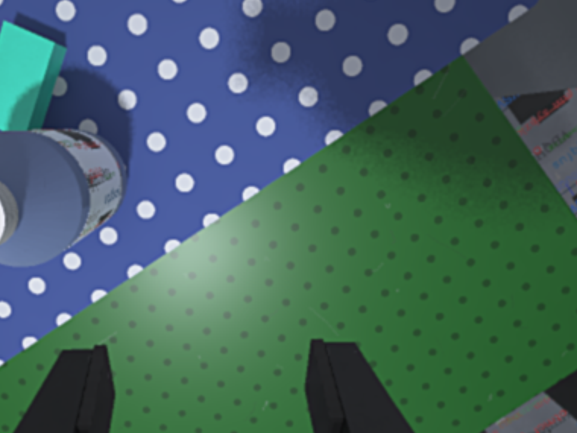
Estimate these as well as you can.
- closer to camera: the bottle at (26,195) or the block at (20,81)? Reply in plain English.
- Of the bottle at (26,195) and the block at (20,81), the one in front from the camera's view is the bottle.
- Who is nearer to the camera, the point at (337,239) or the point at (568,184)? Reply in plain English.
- Weighing the point at (337,239) against the point at (568,184) for camera distance, the nearer is the point at (337,239).
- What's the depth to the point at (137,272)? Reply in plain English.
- From the viewpoint of this photo, the point at (137,272) is 34.8 cm away.
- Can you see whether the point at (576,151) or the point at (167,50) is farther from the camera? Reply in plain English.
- Between the point at (576,151) and the point at (167,50), the greater distance from the camera belongs to the point at (576,151).
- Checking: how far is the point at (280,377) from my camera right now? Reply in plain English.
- The distance from the camera to the point at (280,377) comes out to 37.0 cm.
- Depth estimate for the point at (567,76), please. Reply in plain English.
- Looking through the camera, the point at (567,76) is about 89.5 cm away.
